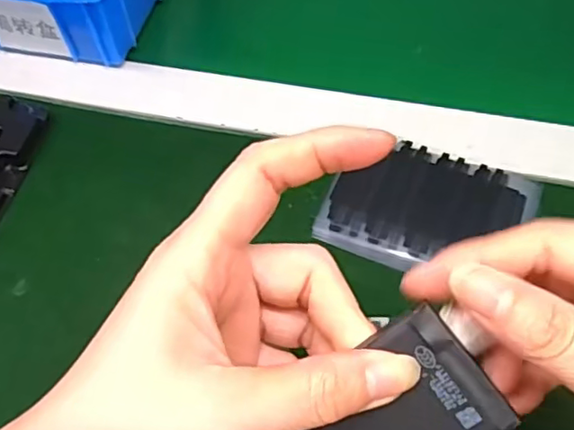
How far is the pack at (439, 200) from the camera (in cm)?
31.8
